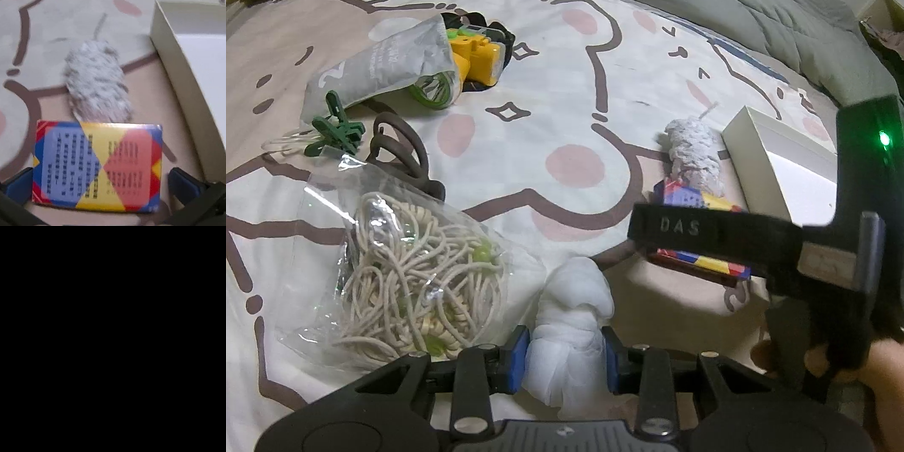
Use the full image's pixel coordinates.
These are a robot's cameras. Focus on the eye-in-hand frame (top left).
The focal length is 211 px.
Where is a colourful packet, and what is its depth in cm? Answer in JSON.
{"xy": [97, 166], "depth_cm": 12.3}
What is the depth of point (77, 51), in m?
0.170
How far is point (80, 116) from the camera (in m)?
0.163
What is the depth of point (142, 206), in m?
0.118
